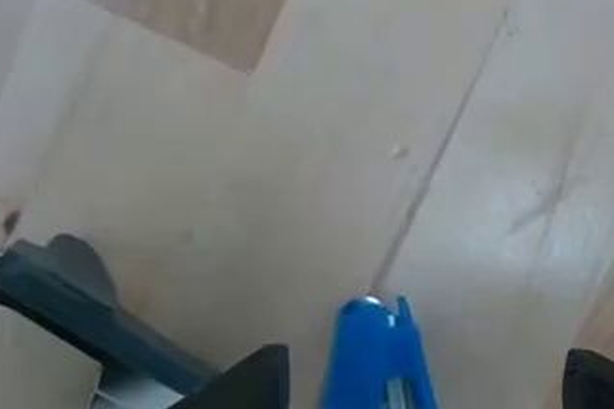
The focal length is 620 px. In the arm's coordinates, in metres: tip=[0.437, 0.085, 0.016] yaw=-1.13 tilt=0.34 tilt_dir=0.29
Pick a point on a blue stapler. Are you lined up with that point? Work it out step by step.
Blue stapler: at (379, 381)
Where the gripper would land: (423, 362)
Gap right in the picture: about -0.008 m
Gap up in the picture: about -0.003 m
Picture right, in the arm's axes = (cos(yaw), sin(yaw)) = (cos(-1.13), sin(-1.13)) = (0.427, -0.904)
Picture up, in the arm's axes = (-sin(yaw), cos(yaw)) = (0.904, 0.427)
Move = gap right * picture right + gap up * picture up = -0.008 * (0.427, -0.904) + (-0.003) * (0.904, 0.427) = (-0.006, 0.006) m
Target = tip + move = (0.437, 0.085) + (-0.006, 0.006) = (0.431, 0.091) m
Length of the move = sqrt((-0.006)^2 + 0.006^2) = 0.008 m
Lined up (within 0.02 m)? 0.008 < 0.02, so yes
